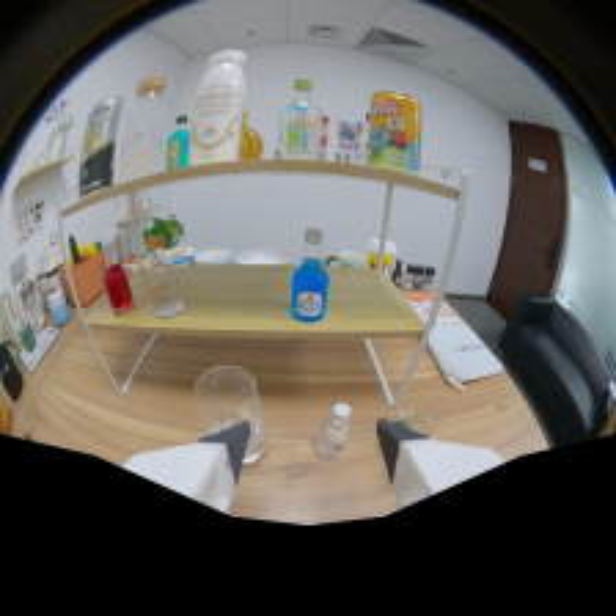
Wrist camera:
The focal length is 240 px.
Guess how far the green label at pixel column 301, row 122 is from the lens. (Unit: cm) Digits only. 16.6
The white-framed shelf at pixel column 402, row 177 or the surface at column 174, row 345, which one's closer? white-framed shelf at pixel column 402, row 177
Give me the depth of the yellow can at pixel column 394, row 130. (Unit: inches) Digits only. 6.5
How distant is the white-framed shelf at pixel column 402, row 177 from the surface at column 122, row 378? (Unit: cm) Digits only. 53.4
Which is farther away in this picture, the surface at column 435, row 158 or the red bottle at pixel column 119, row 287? surface at column 435, row 158
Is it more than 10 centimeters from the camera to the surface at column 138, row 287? yes
